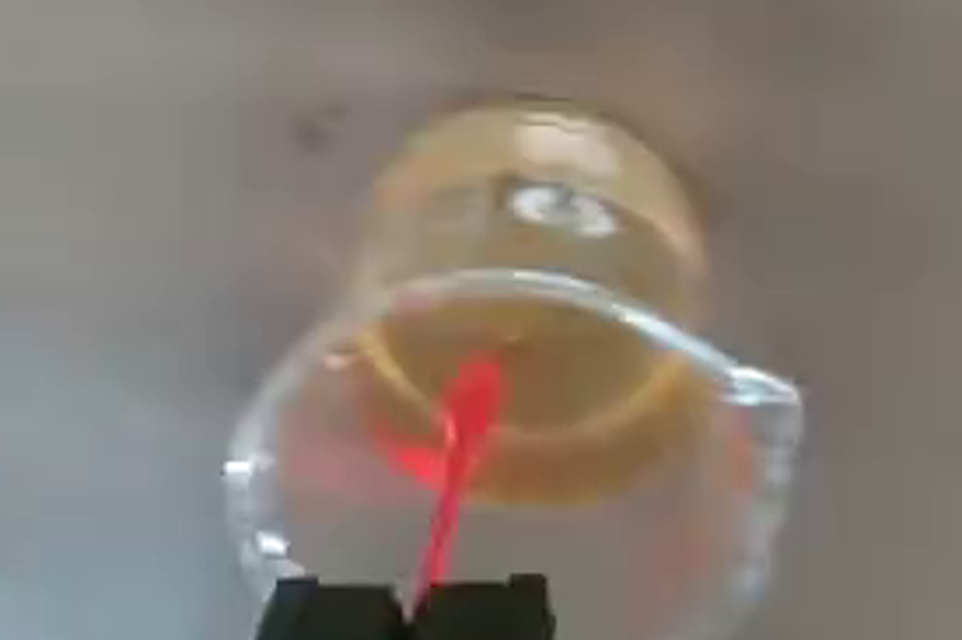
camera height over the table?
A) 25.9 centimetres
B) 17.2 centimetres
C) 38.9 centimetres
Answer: A)
